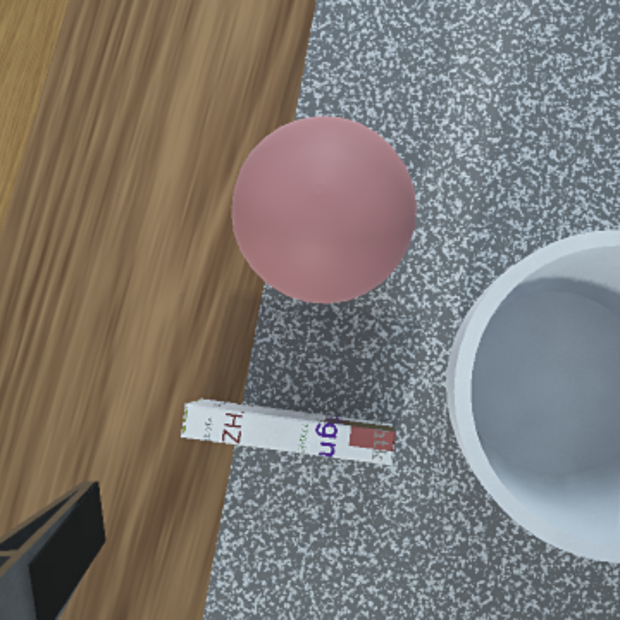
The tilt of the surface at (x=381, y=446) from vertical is 90 deg.
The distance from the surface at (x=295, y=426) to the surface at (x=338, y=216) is 81 millimetres.
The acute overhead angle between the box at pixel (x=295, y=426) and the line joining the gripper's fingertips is 9 deg.
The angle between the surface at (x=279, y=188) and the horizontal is 23 deg.
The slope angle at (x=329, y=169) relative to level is 11 deg.
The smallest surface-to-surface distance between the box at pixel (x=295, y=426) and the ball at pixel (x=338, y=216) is 43 millimetres.
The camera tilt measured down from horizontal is 85 deg.
